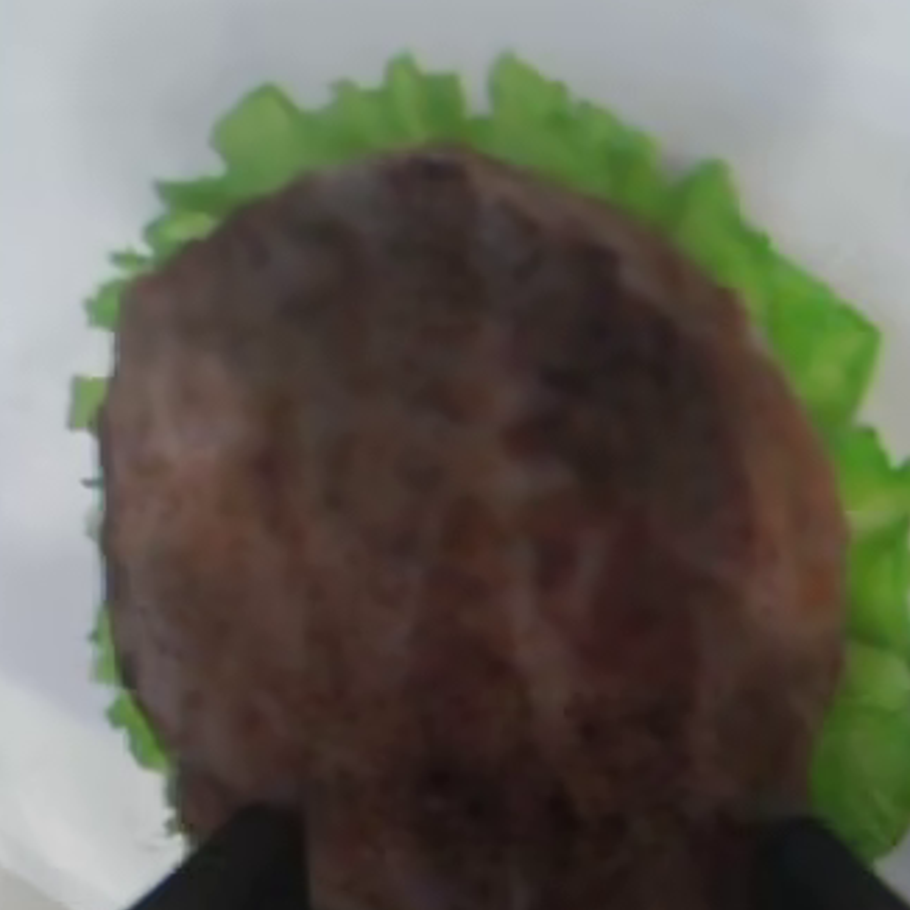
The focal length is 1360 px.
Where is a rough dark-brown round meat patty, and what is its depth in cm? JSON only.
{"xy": [473, 520], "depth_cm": 12.6}
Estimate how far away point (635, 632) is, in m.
0.12
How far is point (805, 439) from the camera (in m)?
0.13
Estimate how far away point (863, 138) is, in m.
0.14
